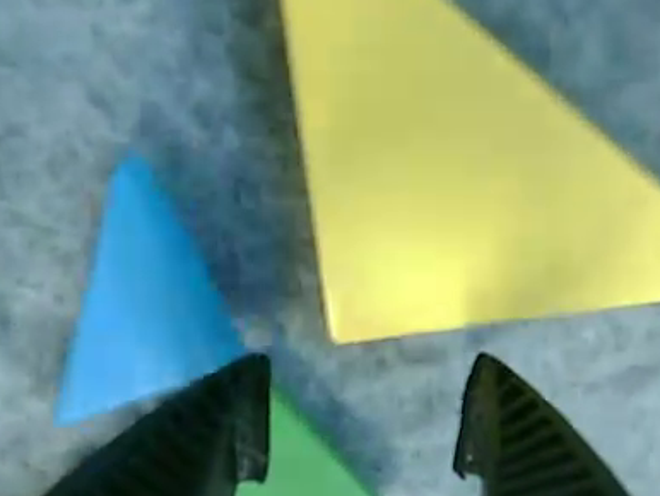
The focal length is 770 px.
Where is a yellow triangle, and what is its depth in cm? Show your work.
Pixel: (472, 202)
Edges: (323, 293), (522, 63)
Apparent span = sqrt((522 - 323)^2 + (293 - 63)^2) = 304 px
Physical span ≈ 4.3 cm
Distance from the camera = focal length * physical span / apparent span = 770 * 4.3 / 304 = 10.9 cm
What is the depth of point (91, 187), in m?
0.117
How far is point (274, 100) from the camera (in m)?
0.113
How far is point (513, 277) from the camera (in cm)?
11.6
